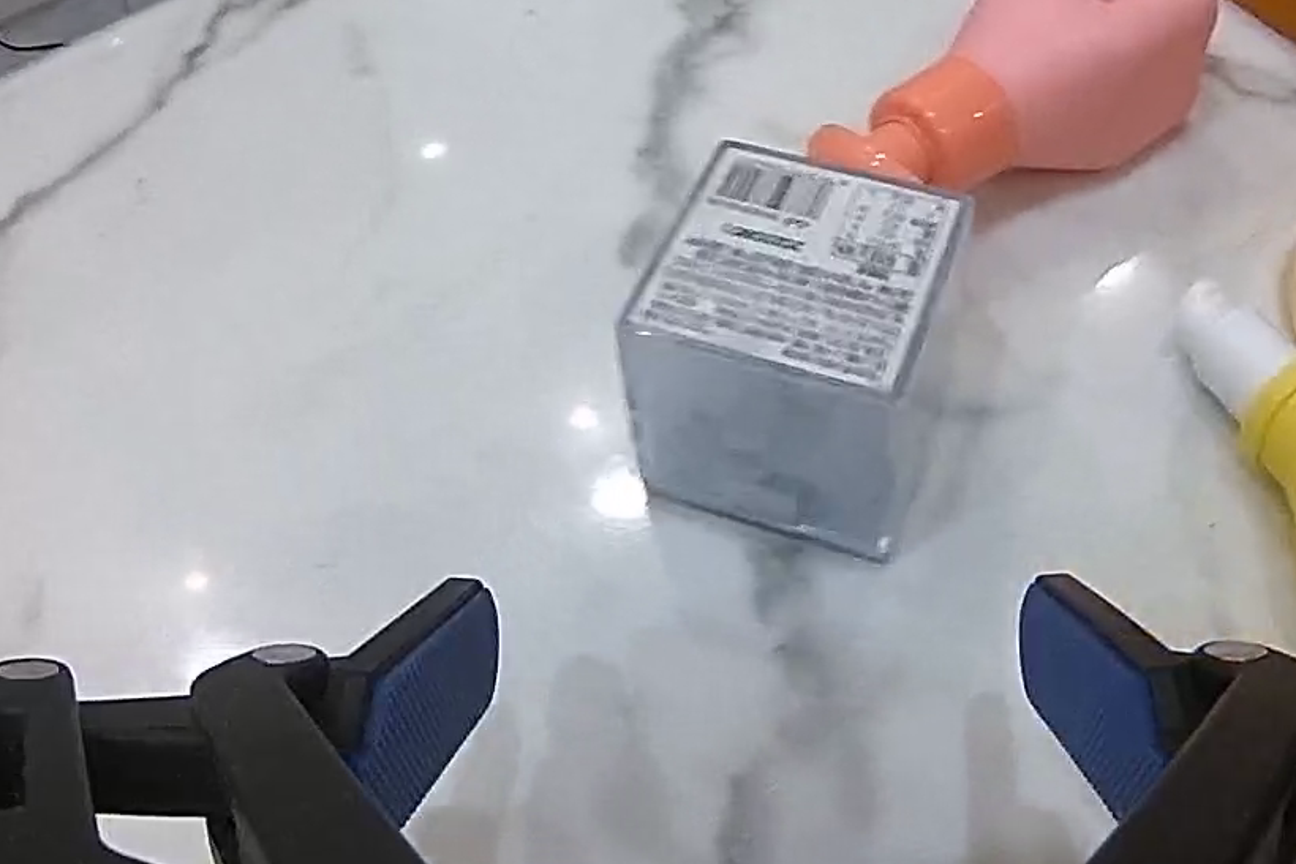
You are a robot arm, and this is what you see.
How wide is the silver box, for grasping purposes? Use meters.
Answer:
Something like 0.047 metres.
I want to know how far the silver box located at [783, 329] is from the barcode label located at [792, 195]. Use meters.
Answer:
I'd say 0.028 metres.
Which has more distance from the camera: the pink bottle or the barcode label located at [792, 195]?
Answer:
Looks like the pink bottle.
